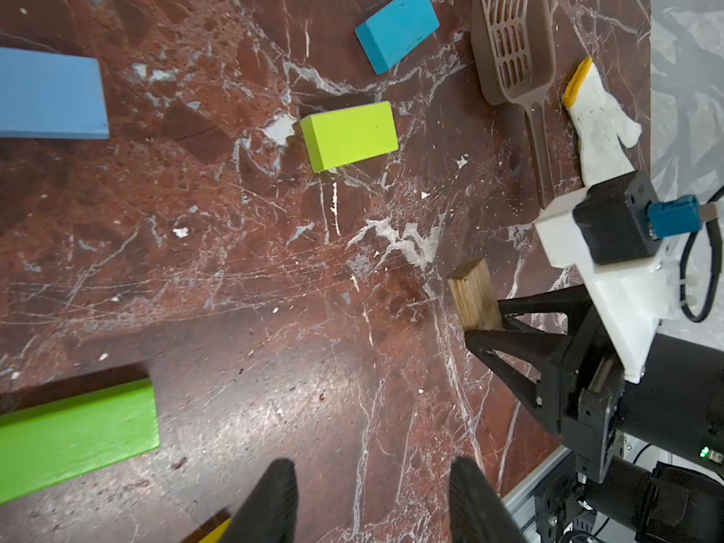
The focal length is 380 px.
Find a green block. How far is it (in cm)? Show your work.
Position in the image: (44, 444)
Edges: (57, 401), (77, 475)
Apparent size = √((77 - 57)² + (475 - 401)²) = 77 px
True size ≈ 3.1 cm
Depth = focal length · true size / apparent size = 380 · 3.1 / 77 = 15.3 cm
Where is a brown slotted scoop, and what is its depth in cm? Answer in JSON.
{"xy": [512, 18], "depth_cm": 33.6}
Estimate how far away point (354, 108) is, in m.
0.23
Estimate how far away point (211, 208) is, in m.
0.20
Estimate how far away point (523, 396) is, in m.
0.25
